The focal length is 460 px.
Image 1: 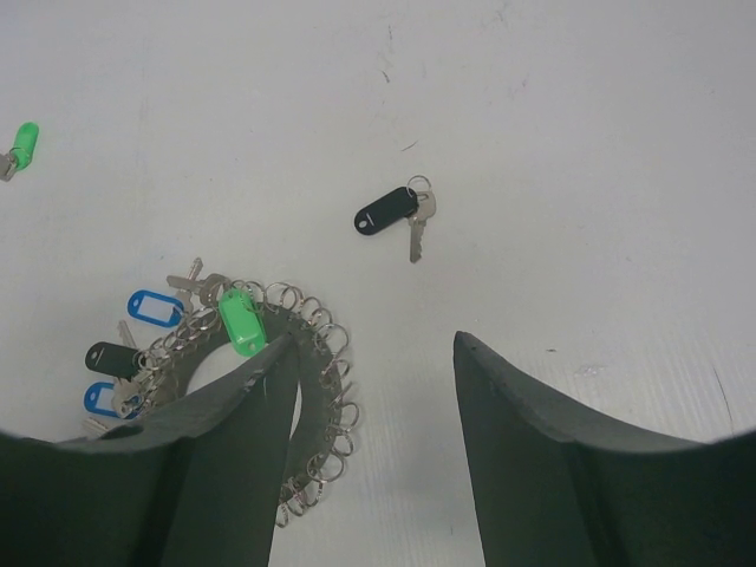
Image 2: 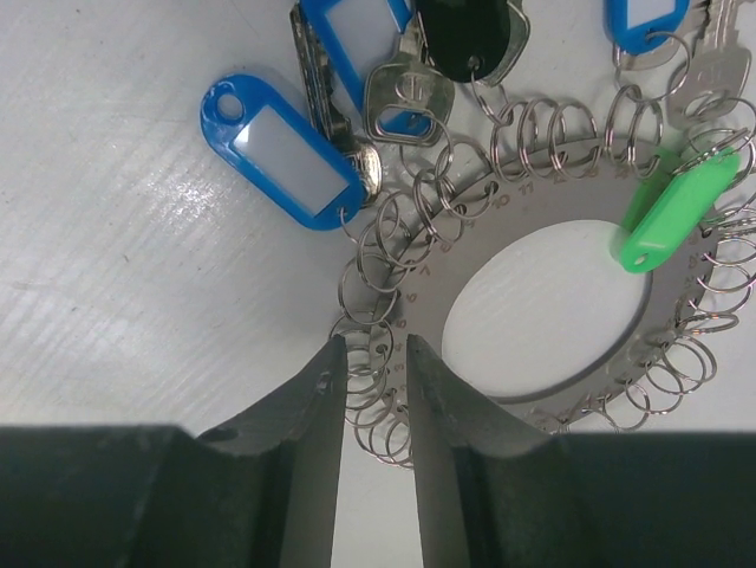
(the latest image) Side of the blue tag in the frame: left.
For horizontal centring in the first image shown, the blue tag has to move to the right.
